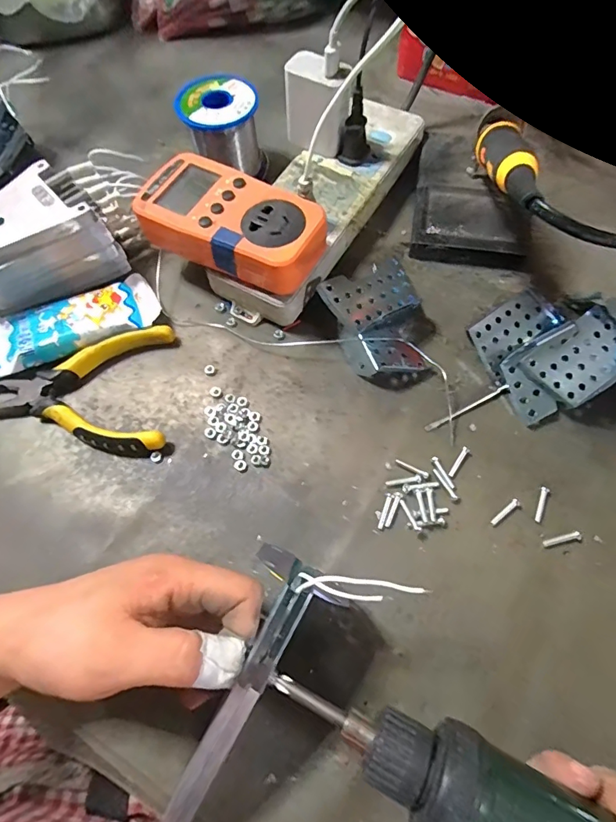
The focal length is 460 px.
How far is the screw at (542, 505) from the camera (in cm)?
28.3
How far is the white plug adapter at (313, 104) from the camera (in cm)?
35.4
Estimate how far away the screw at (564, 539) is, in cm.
27.4
